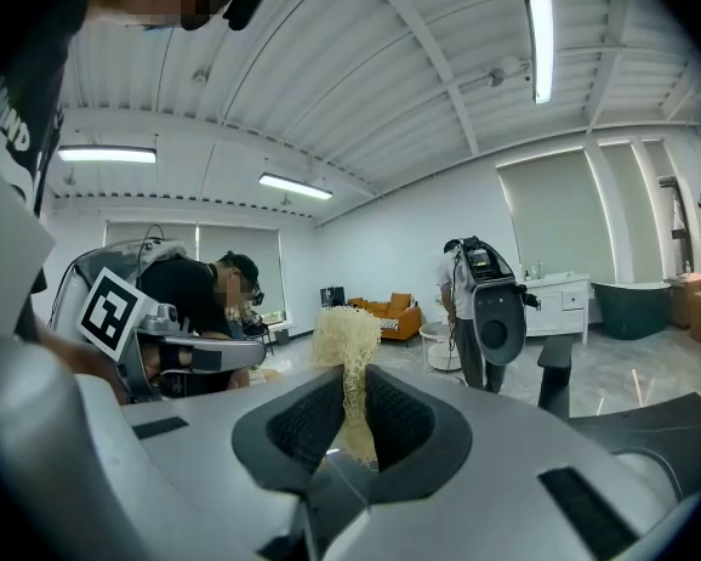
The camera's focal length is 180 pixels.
Question: Work out how far the spot at pixel (389,233) is from the camera's viewpoint. Reply in plain English.
Answer: 3.26 metres from the camera.

Question: What's the range from the camera to the spot at pixel (217,182)? Reply in plain English.
Answer: Around 2.32 metres.

Question: Relative to the spot at pixel (448,362), how far back does the spot at pixel (274,219) sit? Reply in plain English.
Answer: Just about 2.19 metres.

Question: Which of these is closer to the viewer: the spot at pixel (223,193) or the spot at pixel (243,170)? Reply in plain English.
Answer: That would be the spot at pixel (243,170).

